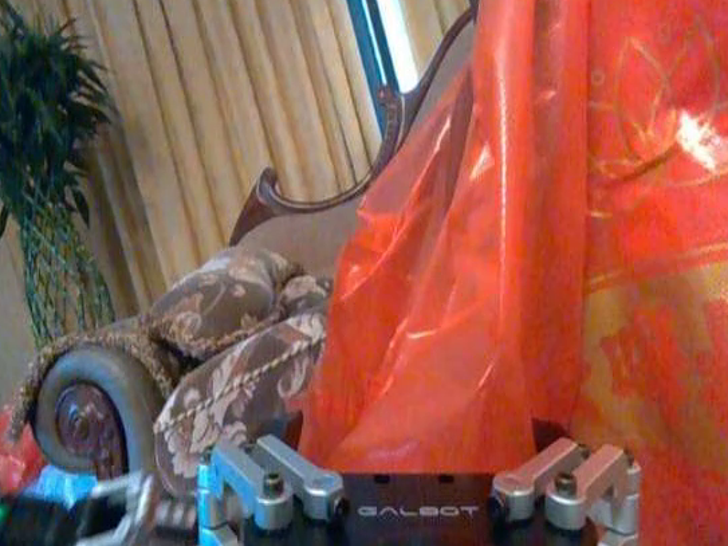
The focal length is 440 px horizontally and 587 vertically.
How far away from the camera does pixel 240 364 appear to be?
0.98 meters

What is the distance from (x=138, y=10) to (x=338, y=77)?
1.16m

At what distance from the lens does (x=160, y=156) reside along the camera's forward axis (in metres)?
2.56

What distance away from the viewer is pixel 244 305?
3.820ft

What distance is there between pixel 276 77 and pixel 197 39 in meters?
0.47

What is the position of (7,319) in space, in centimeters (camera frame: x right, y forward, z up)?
(-183.4, 230.1, -18.2)

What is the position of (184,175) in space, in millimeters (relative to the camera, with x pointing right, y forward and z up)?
(-1035, 2561, 423)

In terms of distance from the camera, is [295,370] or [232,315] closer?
[295,370]

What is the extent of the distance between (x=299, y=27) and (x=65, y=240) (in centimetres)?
138.6

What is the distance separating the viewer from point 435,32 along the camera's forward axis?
2.35m

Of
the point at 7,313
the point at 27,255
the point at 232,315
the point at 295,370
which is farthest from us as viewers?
the point at 7,313

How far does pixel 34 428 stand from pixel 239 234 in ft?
3.29

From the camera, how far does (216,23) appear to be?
244.4cm

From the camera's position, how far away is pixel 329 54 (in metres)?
2.39

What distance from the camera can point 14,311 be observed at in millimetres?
2330

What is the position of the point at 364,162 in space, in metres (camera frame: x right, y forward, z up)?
(0.003, 2.458, 0.462)

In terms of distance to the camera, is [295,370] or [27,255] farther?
[27,255]

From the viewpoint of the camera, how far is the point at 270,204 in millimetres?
1937

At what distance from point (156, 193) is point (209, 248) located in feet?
1.26

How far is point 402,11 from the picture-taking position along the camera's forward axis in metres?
2.36

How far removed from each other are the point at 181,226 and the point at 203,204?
0.17m

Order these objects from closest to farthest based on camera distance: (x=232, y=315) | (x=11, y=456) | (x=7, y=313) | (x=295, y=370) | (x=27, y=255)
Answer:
(x=295, y=370) < (x=232, y=315) < (x=11, y=456) < (x=27, y=255) < (x=7, y=313)

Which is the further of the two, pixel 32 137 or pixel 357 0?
pixel 357 0
